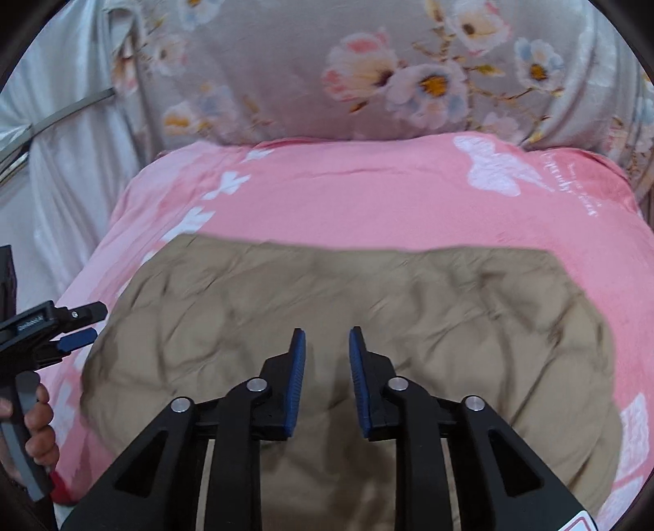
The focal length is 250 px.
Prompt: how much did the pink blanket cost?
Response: can't tell from the photo

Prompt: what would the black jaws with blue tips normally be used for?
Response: gripping and picking things up

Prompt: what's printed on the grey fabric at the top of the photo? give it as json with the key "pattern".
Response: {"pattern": "flowers"}

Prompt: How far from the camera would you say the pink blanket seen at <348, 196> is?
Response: 41.7 cm

